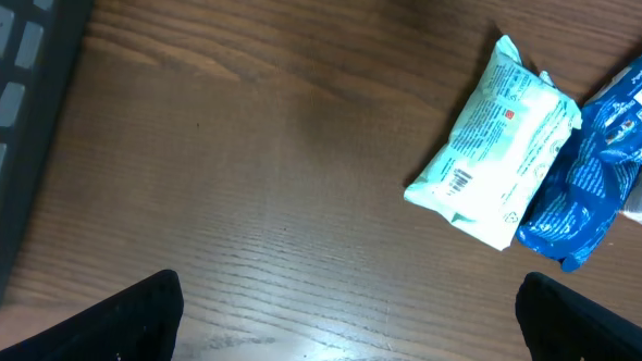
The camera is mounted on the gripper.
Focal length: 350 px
How far in front of the tool tip does the blue packet sit along the gripper's pointing direction, ignoring sideways offset in centimetres?

17

Do I correct left or right to get aligned with the blue packet?

right

